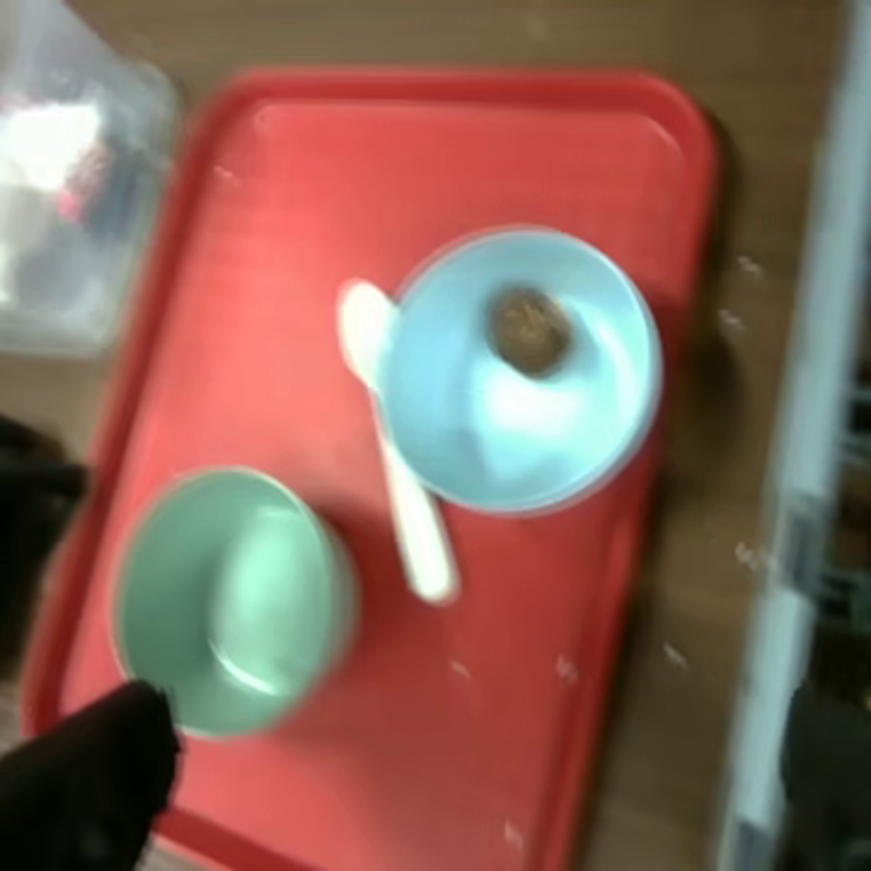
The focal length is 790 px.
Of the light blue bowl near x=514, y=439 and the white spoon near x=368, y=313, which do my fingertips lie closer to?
light blue bowl
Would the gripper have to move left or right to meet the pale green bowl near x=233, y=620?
left
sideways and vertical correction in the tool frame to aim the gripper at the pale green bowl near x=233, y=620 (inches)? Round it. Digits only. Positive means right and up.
(-5, -7)
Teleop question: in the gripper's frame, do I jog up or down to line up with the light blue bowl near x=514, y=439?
down
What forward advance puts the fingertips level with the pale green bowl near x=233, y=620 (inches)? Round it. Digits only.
10
